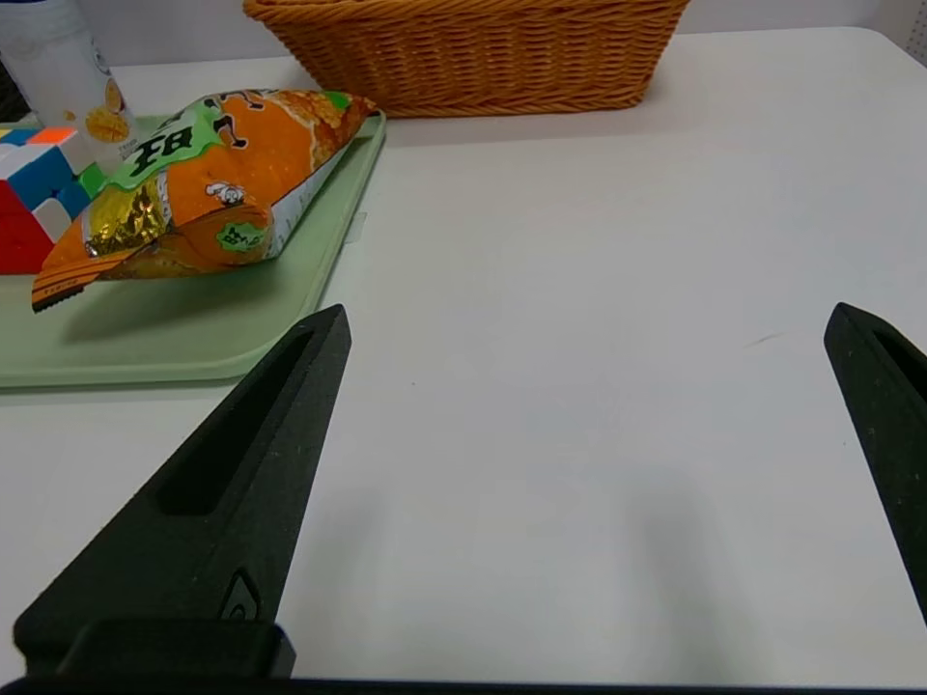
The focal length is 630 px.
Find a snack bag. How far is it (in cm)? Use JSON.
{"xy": [199, 189], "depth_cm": 26.6}
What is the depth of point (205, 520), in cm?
7.6
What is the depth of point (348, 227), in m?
0.341
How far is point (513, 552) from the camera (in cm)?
19.6
